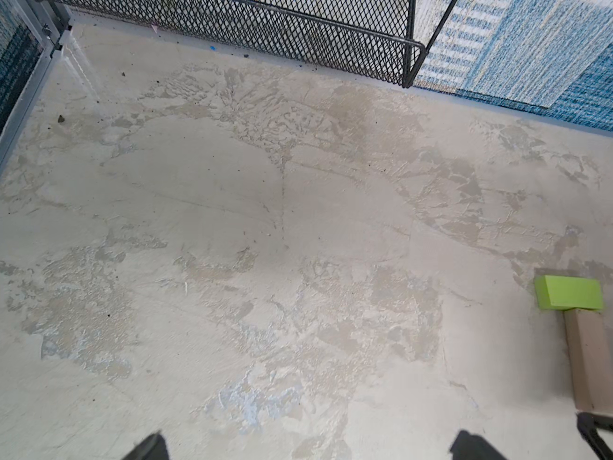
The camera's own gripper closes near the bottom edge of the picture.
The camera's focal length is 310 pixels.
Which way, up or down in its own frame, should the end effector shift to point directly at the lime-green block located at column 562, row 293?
down
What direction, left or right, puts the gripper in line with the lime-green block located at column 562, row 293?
right
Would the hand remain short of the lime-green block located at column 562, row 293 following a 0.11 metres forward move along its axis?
yes
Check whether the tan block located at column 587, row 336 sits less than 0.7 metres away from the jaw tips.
yes
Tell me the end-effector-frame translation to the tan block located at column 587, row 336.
0.257 metres right, 0.100 metres down and 0.185 metres forward
